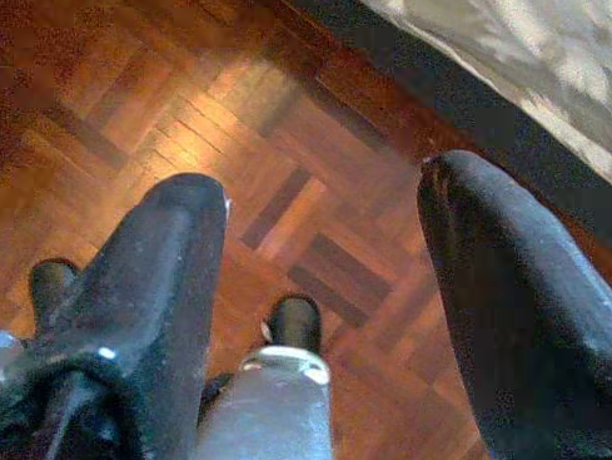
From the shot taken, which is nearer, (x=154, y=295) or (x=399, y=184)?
(x=154, y=295)

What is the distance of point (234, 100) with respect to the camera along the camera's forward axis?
0.663m

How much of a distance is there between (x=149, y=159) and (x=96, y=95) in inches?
4.19

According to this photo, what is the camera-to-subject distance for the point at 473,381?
0.077m

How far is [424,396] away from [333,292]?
19.5 centimetres

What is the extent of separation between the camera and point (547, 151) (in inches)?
19.87

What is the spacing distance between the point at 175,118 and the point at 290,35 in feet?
0.612

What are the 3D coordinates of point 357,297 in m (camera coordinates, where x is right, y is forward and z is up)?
(0.069, 0.677, -0.093)

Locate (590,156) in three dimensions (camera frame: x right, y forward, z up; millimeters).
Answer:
(262, 456, 68)

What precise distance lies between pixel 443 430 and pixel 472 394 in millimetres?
678

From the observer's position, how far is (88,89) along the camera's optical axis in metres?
0.657

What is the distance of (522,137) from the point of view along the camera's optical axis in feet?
1.697

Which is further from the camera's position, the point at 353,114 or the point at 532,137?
the point at 353,114

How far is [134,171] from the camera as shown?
66.3 cm

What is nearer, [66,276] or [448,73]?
[448,73]

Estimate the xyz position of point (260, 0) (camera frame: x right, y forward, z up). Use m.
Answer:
(-0.060, 0.656, 0.299)

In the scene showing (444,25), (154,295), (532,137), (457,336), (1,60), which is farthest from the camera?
(1,60)

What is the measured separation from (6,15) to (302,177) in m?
0.433

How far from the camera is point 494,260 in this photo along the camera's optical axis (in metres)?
0.069

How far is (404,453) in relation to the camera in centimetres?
68.4

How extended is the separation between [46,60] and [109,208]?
0.207 meters

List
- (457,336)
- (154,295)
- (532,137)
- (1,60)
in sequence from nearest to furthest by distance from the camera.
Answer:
(154,295) < (457,336) < (532,137) < (1,60)

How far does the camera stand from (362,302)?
26.67 inches
